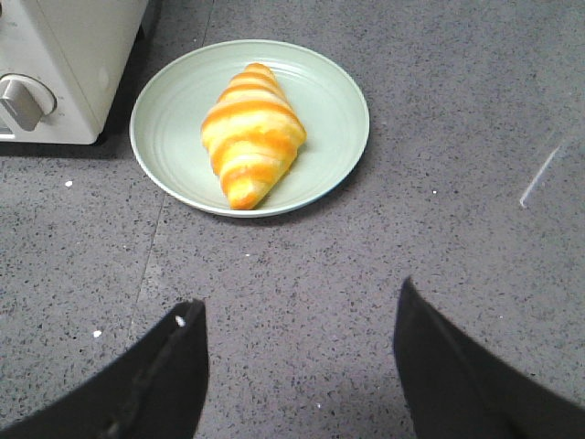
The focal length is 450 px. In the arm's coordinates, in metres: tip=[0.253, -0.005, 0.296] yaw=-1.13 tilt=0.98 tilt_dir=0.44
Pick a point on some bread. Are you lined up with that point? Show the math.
Bread: pixel (252, 132)
Spot straight below the gripper: below the image
Error right in the image ≈ -0.032 m
Error up in the image ≈ 0.201 m
Image right, in the arm's axes = (cos(yaw), sin(yaw)) = (cos(-1.13), sin(-1.13)) = (0.427, -0.904)
Image up, in the arm's axes = (-sin(yaw), cos(yaw)) = (0.904, 0.427)
Move = error right × image right + error up × image up = -0.032 × (0.427, -0.904) + 0.201 × (0.904, 0.427) = (0.168, 0.115) m
Target = tip + move = (0.253, -0.005) + (0.168, 0.115) = (0.421, 0.110) m
Distance to move = √(0.168² + 0.115²) = 0.204 m
Lined up (within 0.02 m)? 0.204 ≥ 0.02, so no
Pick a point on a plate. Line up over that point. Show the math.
Plate: pixel (174, 104)
Spot straight below the gripper: below the image
Error right in the image ≈ -0.109 m
Error up in the image ≈ 0.269 m
Image right, in the arm's axes = (cos(yaw), sin(yaw)) = (cos(-1.13), sin(-1.13)) = (0.427, -0.904)
Image up, in the arm's axes = (-sin(yaw), cos(yaw)) = (0.904, 0.427)
Move = error right × image right + error up × image up = -0.109 × (0.427, -0.904) + 0.269 × (0.904, 0.427) = (0.197, 0.213) m
Target = tip + move = (0.253, -0.005) + (0.197, 0.213) = (0.450, 0.208) m
Distance to move = √(0.197² + 0.213²) = 0.290 m
Lined up before the move (within 0.02 m)? 0.290 ≥ 0.02, so no
